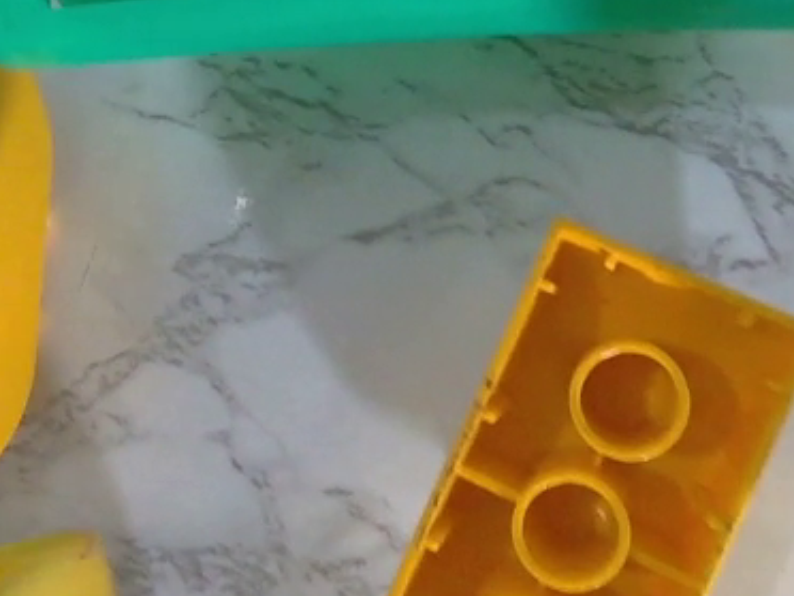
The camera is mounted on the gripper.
(1) is the robot hand on the right or left of the orange-yellow plastic brick at (628, 413) in this shot?
Solution: Left
(2) Which vertical direction in the image should the gripper move in to line up with the orange-yellow plastic brick at (628, 413)?
Solution: Up
